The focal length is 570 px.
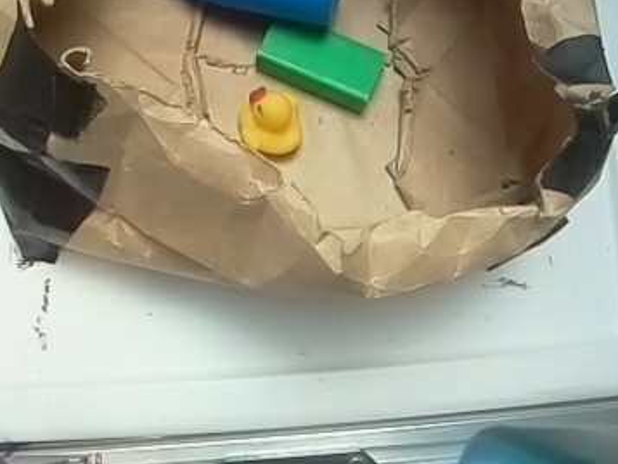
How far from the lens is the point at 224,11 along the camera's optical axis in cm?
31.4

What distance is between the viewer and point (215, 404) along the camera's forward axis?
0.278 metres

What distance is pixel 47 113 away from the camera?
178mm

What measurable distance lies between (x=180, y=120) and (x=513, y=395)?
0.219m

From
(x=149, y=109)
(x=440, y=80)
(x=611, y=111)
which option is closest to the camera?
(x=149, y=109)

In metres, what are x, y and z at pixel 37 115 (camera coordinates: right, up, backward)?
(-0.088, 0.039, -0.180)

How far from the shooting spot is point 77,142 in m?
0.185

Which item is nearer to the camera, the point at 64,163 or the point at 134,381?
the point at 64,163

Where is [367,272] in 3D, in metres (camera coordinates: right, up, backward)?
(0.019, -0.013, -0.188)

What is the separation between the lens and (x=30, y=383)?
270mm

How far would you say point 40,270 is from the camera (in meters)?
0.280

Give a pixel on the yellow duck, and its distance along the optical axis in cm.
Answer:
(270, 123), 28.5 cm

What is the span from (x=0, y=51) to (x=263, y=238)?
110 mm

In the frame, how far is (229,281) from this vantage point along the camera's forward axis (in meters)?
0.216

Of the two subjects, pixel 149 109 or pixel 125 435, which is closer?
pixel 149 109

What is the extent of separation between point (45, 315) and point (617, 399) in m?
0.299

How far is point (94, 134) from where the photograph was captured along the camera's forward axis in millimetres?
182

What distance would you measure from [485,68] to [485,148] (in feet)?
0.144
